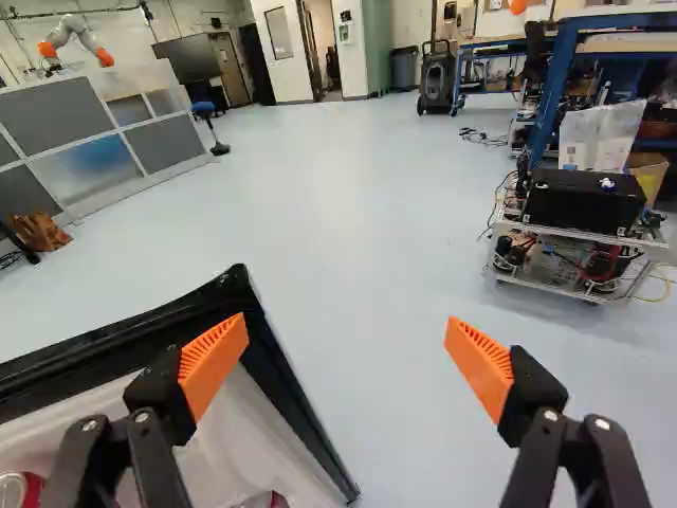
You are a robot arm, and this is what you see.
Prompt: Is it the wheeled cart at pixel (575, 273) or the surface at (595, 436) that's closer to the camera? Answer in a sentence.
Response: It's the surface at (595, 436).

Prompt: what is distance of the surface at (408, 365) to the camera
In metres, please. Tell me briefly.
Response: 0.9 meters, roughly.

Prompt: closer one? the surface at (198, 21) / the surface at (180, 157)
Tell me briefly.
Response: the surface at (180, 157)

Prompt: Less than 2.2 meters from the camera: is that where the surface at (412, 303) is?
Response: yes

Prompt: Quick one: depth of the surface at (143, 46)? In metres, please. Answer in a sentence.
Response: It's roughly 5.5 meters from the lens.

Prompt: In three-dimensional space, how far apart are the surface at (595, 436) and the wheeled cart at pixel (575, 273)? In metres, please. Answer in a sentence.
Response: I'd say 1.2 meters.

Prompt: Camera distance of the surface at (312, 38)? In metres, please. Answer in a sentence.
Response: I'd say 6.1 meters.

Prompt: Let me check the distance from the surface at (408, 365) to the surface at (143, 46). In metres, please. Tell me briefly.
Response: Looks like 8.8 meters.

